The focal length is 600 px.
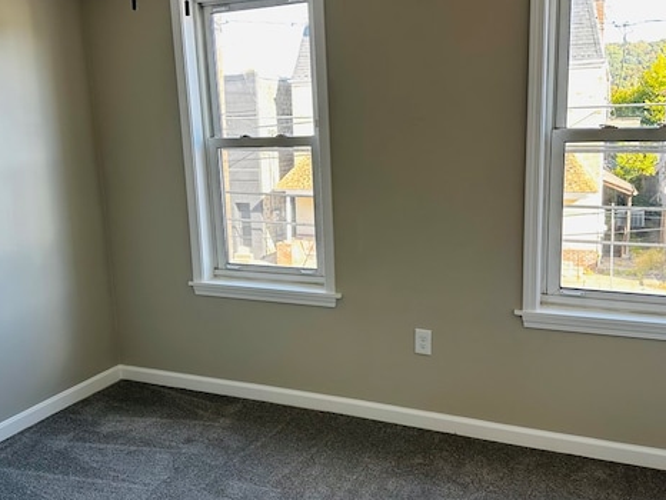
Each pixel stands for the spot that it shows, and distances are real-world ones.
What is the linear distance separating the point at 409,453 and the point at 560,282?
1.00m

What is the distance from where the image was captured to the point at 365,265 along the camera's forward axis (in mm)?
2869

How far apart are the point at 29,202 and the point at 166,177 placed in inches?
26.7

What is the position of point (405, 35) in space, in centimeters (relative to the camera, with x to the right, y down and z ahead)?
(31, -93, 258)

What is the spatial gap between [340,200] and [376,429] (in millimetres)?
1106

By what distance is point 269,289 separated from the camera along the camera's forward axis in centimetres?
309

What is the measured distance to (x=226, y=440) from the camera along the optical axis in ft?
9.31

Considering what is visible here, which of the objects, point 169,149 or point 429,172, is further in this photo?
point 169,149

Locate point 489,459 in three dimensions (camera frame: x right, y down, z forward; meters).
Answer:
(0.67, 0.90, 2.63)

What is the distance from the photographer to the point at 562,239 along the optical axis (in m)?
2.60

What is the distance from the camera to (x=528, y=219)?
2.53 meters

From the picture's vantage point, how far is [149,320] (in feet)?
11.3

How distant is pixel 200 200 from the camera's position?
3.15m

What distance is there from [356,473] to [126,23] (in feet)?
8.15

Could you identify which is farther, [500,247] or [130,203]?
[130,203]

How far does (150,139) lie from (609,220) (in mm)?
2273

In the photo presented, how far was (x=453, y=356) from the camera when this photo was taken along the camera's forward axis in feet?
9.18

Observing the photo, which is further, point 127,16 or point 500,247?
point 127,16

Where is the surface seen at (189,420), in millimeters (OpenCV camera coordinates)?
(-722, 856, 3041)

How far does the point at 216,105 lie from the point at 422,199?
4.02 feet

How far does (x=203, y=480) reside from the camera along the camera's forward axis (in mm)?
2528
